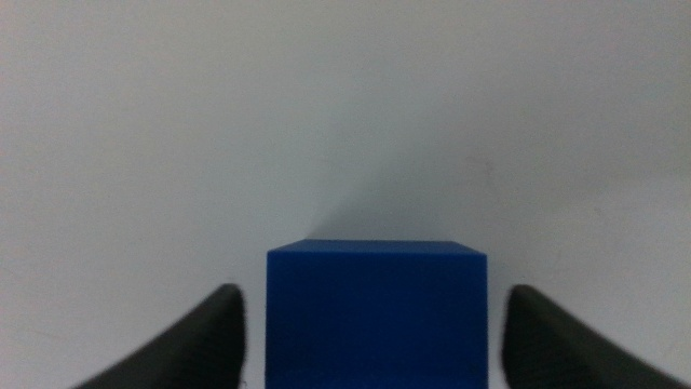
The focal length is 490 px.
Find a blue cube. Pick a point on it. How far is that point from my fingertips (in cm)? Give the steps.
Where the fingertips would meet: at (368, 328), depth: about 11.9 cm
Blue cube: at (378, 302), depth: about 11.0 cm
Forward = object depth - fingertip depth = 11.0 - 11.9 = -0.9 cm
Right of the fingertips: about 0.2 cm
Down from the fingertips: about -0.8 cm
Straight-line distance = sqrt(forward^2 + right^2 + down^2) = sqrt((-0.9)^2 + 0.2^2 + (-0.8)^2) = 1.2 cm
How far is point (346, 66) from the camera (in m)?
0.165
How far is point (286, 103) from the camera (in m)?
0.165
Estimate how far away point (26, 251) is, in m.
0.167
